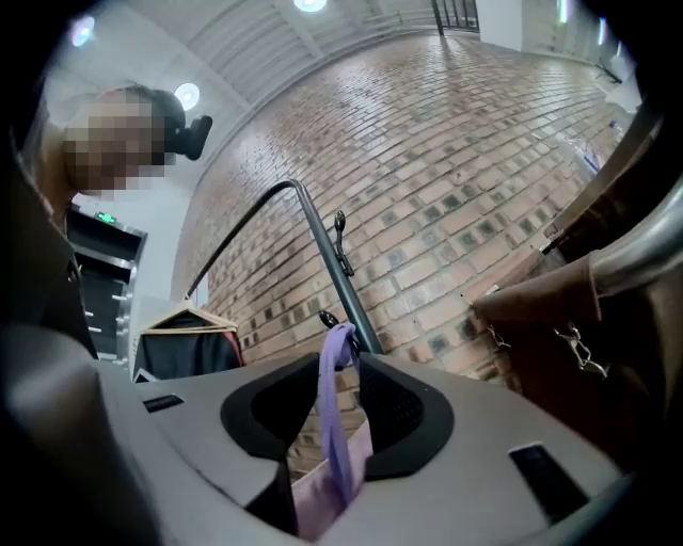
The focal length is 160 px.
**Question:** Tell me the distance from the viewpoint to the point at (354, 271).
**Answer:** 49.7 centimetres

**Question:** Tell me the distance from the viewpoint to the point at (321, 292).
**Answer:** 52.9 centimetres

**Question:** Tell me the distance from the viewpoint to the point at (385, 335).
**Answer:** 41.0 centimetres

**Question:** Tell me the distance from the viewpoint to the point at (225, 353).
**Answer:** 58.0 centimetres

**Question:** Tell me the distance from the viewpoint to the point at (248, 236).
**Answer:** 83.4 centimetres

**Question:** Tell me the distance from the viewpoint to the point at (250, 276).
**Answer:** 73.4 centimetres

